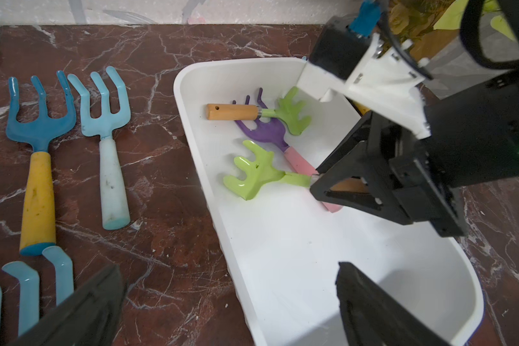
Which way could the yellow handle at [37, 238] slide in the image and risk hitting the pink handle at [301, 165], left or right?
right

If a cover slid in from the right edge of the image, would the pink handle at [301, 165] be hidden after or before the yellow handle at [37, 238]?
before

